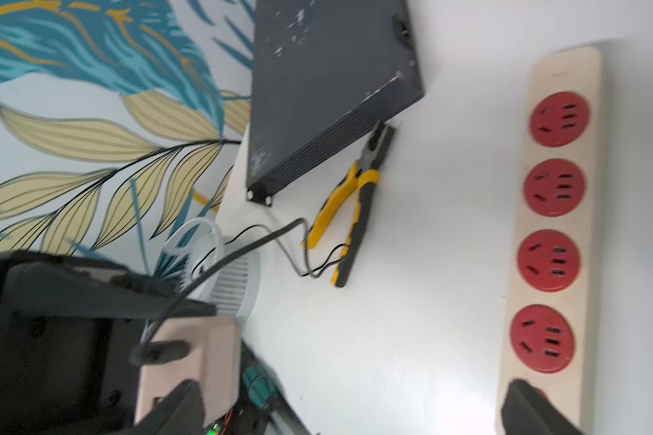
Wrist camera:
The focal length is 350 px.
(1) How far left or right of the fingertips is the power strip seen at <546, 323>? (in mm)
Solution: About 118 millimetres to the right.
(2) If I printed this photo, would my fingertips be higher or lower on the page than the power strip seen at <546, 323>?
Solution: The fingertips are lower in the photo.
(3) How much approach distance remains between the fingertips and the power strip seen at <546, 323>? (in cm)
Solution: The power strip seen at <546, 323> is 9.7 centimetres ahead.
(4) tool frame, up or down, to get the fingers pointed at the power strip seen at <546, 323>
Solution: To aim directly at the power strip seen at <546, 323>, the end effector must shift, in its own frame, down.
